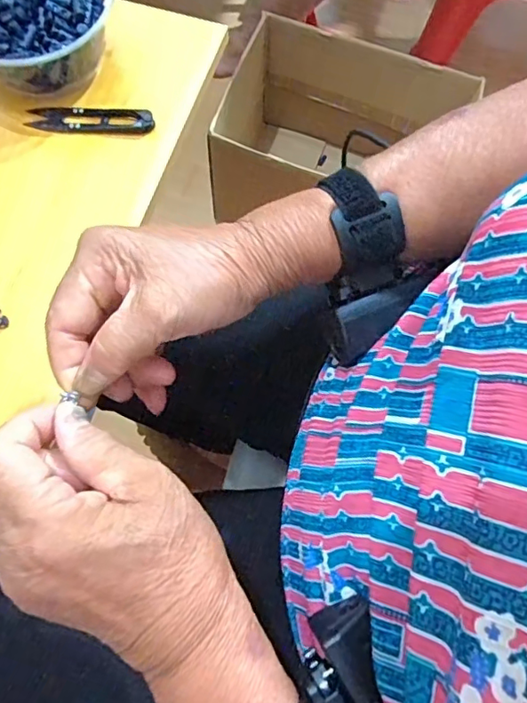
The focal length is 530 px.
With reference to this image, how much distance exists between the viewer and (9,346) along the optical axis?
367 mm

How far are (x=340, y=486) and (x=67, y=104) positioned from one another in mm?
370

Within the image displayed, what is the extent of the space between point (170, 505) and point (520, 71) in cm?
118.6

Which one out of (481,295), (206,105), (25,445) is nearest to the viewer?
(481,295)

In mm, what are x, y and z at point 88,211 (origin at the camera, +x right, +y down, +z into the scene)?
(-134, -108, 405)

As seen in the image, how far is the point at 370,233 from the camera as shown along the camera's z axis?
270mm

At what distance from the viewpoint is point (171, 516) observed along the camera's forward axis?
0.227m

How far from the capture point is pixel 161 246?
25.0 cm

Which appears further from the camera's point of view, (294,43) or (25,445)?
(294,43)

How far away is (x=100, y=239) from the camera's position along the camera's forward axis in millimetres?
253

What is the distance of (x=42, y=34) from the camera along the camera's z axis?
38.2 cm

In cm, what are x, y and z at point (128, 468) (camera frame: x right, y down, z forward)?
(-5.9, 5.1, 23.7)

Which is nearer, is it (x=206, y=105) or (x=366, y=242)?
(x=366, y=242)

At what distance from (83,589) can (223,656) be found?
0.061 meters

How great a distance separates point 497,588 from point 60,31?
1.432 feet

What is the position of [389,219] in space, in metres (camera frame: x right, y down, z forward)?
(0.064, -0.067, 0.269)

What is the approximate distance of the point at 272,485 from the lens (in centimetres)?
43.6

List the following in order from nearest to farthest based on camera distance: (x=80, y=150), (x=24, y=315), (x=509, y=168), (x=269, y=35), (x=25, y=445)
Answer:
1. (x=25, y=445)
2. (x=509, y=168)
3. (x=24, y=315)
4. (x=80, y=150)
5. (x=269, y=35)

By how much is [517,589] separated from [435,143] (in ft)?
0.685

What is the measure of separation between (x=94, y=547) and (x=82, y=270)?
0.124 m

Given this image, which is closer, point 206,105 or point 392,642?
point 392,642

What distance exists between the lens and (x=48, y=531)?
206 mm

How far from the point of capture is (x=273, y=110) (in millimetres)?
958
